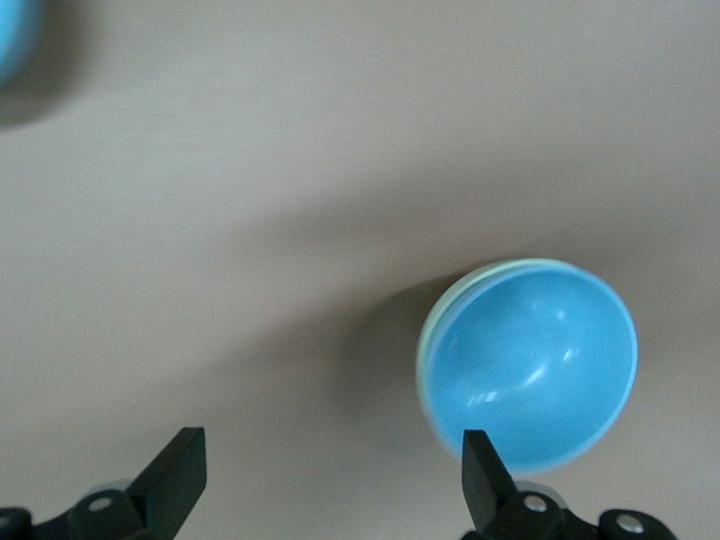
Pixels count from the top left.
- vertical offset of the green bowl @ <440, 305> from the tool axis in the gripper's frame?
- Up by 31 mm.
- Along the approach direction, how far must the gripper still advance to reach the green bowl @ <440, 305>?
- 130 mm.
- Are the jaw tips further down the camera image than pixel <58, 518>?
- No.
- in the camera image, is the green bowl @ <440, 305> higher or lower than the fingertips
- Higher.
